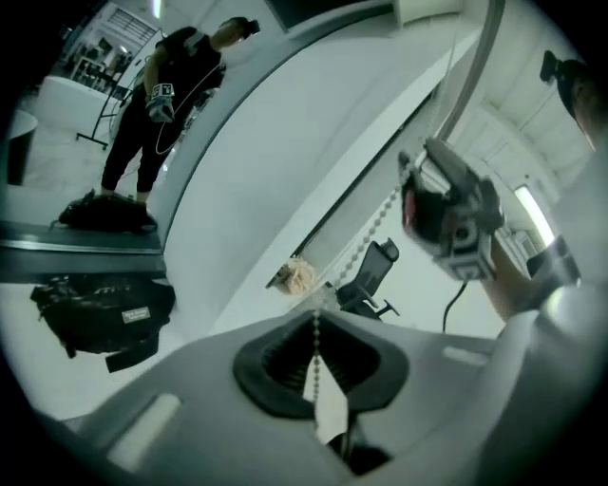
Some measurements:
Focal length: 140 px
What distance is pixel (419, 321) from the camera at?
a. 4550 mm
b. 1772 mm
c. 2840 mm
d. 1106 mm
b
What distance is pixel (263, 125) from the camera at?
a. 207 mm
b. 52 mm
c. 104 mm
a
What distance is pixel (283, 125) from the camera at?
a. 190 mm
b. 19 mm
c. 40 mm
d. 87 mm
a
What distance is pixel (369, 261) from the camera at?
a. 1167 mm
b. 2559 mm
a
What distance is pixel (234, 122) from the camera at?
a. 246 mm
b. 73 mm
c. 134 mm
a
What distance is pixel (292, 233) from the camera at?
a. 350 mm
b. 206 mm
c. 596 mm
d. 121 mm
b
